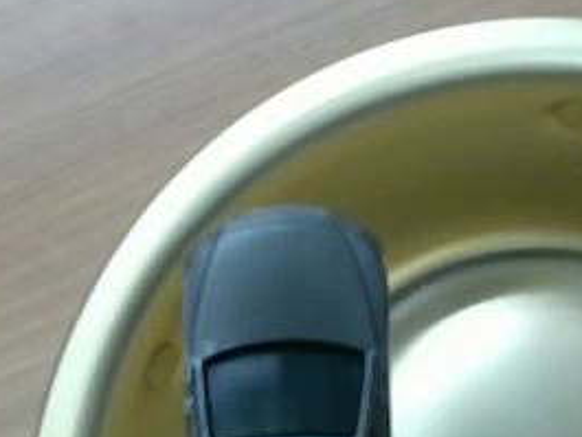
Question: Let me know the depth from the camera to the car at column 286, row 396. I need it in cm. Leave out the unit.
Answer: 10.4

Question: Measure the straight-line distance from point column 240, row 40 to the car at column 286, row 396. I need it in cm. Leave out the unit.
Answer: 16.4

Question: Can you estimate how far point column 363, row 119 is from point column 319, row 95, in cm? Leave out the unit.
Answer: 0.9

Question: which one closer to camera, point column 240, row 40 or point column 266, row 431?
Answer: point column 266, row 431

